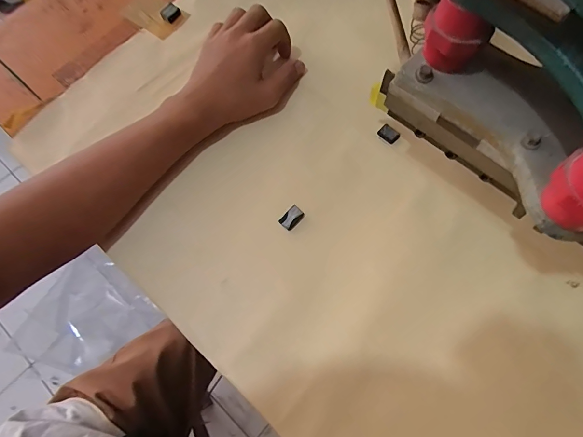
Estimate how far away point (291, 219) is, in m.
0.34
